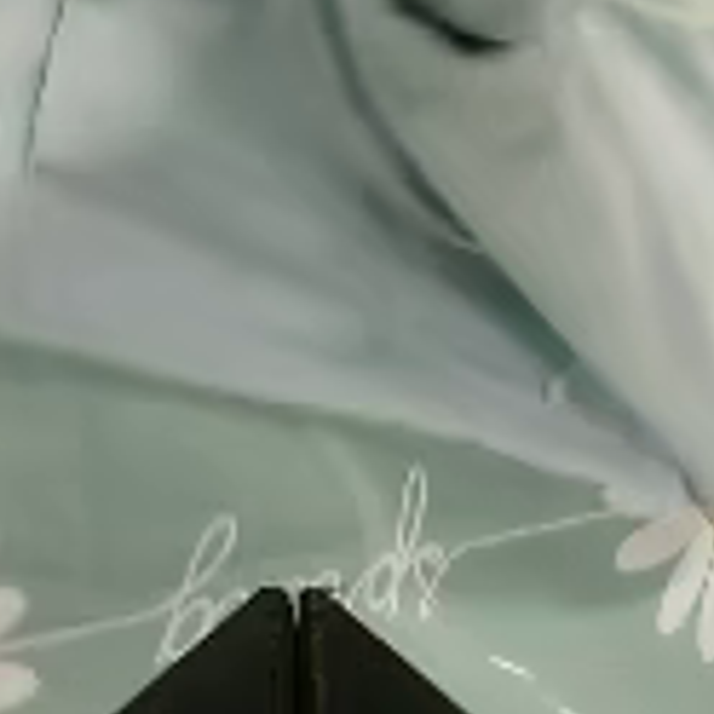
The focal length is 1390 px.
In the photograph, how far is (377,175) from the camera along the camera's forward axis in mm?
424

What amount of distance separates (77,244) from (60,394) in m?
0.041

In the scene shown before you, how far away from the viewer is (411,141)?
0.432 meters

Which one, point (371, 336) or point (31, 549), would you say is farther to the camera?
point (371, 336)

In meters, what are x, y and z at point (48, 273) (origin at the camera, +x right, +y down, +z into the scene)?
(-0.082, -0.022, 0.366)

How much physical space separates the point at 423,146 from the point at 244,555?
14.1 cm

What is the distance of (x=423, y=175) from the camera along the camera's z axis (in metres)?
0.432

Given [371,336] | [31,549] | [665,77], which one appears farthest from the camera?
[665,77]

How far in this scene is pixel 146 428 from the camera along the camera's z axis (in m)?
0.374

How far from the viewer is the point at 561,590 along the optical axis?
1.437 ft

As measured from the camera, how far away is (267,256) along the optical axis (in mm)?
401

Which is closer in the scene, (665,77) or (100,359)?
(100,359)

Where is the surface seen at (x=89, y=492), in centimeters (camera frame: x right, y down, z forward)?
(-7.1, 3.6, 36.3)

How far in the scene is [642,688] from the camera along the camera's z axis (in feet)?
1.477

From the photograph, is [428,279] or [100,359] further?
[428,279]

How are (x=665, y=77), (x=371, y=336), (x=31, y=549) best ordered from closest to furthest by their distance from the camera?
(x=31, y=549), (x=371, y=336), (x=665, y=77)

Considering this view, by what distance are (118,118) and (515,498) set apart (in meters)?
0.167

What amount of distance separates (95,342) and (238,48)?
9.9 centimetres

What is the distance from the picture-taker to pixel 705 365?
482 mm

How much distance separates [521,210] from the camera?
45.0cm

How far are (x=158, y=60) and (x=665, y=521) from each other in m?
0.223

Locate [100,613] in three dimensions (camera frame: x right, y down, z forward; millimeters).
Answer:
(-67, 68, 360)

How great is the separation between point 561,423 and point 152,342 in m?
0.142
